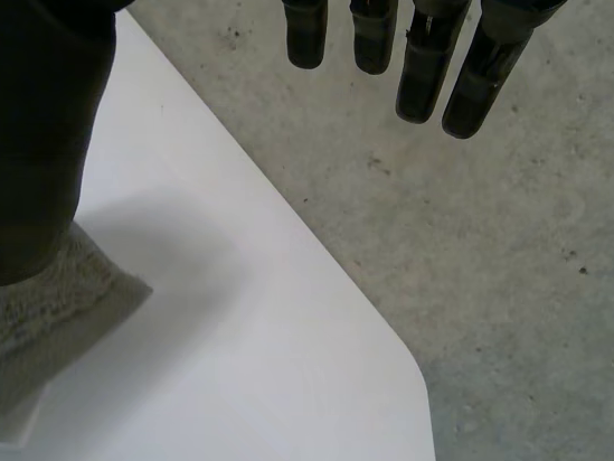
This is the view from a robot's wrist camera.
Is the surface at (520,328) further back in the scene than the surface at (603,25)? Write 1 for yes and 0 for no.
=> 1
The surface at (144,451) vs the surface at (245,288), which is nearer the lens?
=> The surface at (144,451)
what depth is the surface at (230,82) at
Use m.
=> 0.486 m
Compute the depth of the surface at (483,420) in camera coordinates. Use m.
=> 0.565 m
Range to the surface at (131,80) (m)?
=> 0.412 m
